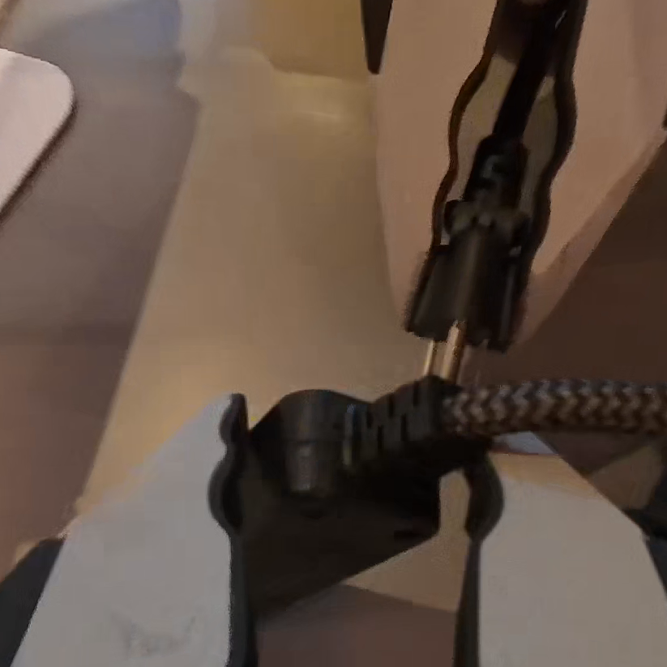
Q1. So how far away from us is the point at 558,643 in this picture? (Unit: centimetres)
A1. 7.0 centimetres

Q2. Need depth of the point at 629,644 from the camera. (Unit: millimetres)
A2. 69 millimetres

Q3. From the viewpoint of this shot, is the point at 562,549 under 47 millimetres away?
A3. Nope

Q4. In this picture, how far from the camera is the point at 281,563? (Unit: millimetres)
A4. 148 millimetres

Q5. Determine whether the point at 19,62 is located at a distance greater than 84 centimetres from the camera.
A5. Nope

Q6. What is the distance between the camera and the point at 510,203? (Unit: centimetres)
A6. 18.0 centimetres

